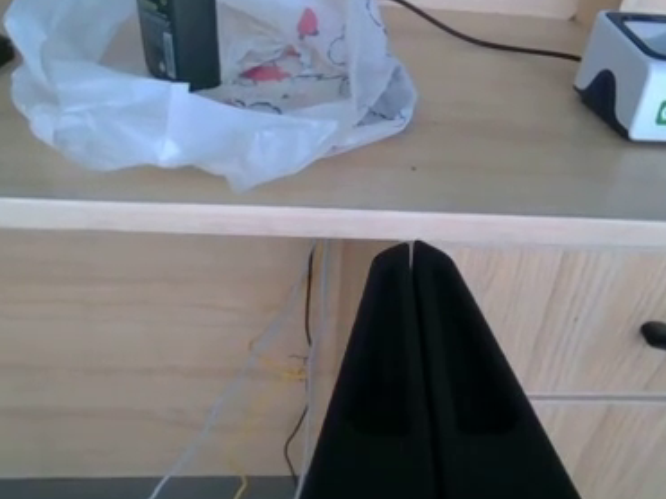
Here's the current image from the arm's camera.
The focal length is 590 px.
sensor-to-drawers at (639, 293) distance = 33.6 cm
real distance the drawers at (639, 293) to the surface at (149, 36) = 36.6 cm
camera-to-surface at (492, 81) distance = 50.2 cm
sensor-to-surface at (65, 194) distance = 29.6 cm
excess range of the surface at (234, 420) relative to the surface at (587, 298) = 70.4 cm
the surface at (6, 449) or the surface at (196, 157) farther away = the surface at (6, 449)
